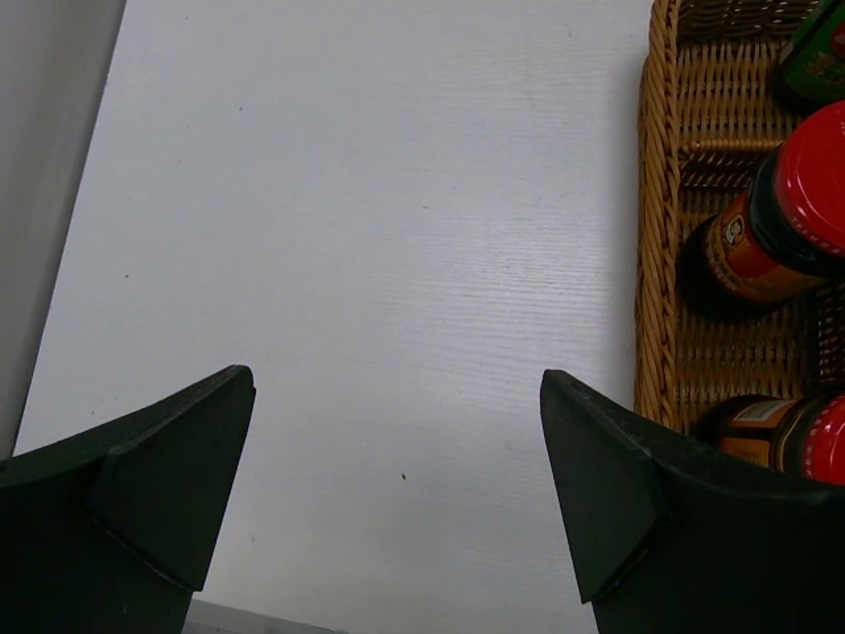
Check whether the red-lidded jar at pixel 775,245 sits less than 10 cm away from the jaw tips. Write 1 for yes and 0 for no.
0
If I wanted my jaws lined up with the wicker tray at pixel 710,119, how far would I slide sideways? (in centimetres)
right 20.4 cm
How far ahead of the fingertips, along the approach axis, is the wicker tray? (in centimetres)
24.4 cm
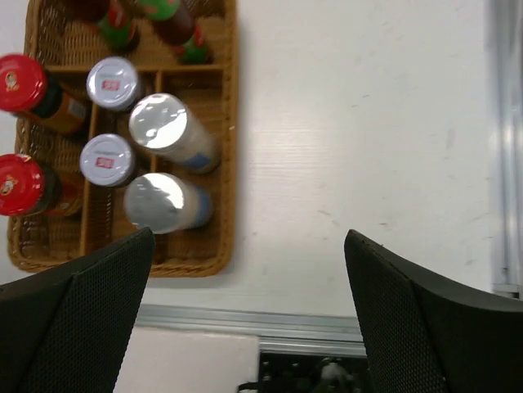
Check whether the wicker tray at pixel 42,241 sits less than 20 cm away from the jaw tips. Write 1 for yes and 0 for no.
0
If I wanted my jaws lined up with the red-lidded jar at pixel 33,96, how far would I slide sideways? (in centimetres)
left 24.1 cm
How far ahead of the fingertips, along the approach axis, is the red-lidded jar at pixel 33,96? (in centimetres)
22.0 cm
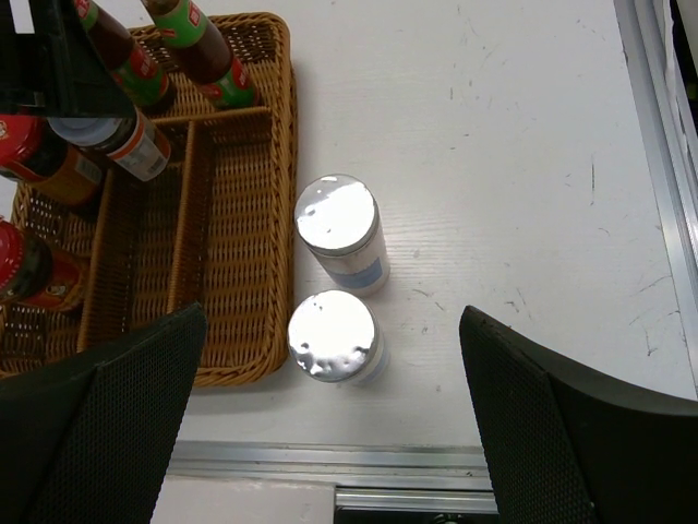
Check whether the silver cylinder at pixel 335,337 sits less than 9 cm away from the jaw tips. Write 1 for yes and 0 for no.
0
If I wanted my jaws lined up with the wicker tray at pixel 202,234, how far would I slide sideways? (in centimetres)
left 15.0 cm
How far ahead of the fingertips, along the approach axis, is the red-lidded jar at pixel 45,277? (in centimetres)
13.9 cm
